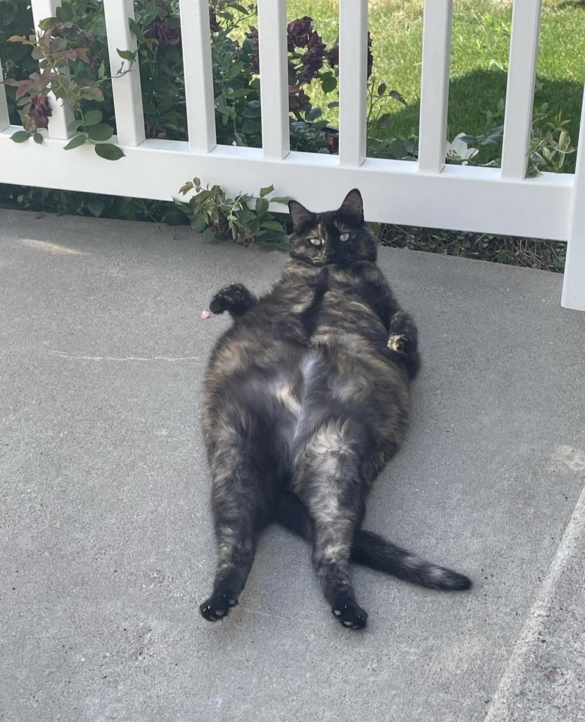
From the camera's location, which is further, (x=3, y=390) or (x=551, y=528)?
(x=3, y=390)

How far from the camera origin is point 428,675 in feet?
6.13

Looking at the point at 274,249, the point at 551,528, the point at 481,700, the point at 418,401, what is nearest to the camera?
the point at 481,700

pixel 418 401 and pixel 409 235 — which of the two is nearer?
pixel 418 401

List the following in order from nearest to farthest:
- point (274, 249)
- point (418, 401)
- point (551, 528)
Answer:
point (551, 528)
point (418, 401)
point (274, 249)

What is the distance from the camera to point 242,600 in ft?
6.83

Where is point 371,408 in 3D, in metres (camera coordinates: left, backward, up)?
(-0.22, -2.41, -0.13)

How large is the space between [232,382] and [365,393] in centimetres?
38

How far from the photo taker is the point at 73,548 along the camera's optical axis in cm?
224

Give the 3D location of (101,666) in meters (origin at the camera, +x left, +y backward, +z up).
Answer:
(0.41, -1.92, -0.66)

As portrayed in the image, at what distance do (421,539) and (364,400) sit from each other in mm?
409

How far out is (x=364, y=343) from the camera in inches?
102

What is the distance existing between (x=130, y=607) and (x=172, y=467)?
1.71 ft

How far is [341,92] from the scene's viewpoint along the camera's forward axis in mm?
3248

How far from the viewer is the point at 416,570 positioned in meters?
2.09

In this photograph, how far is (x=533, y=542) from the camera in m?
2.20

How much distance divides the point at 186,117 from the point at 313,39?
2.09ft

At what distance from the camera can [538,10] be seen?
2908 millimetres

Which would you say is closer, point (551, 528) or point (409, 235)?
point (551, 528)

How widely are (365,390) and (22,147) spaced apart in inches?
81.8

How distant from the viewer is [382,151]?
12.4 ft

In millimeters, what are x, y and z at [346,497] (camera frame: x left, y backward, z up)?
(-132, -2176, -336)

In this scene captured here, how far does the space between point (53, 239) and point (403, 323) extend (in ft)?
5.97
